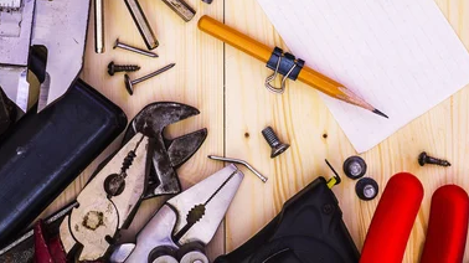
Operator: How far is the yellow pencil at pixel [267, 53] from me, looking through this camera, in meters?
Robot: Approximately 0.559m.
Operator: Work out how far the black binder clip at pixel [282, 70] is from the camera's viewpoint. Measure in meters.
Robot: Approximately 0.559m.
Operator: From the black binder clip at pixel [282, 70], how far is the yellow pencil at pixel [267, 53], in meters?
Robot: Approximately 0.010m.
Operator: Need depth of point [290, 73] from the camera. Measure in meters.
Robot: Approximately 0.558m.
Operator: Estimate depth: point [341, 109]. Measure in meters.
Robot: Approximately 0.574m.
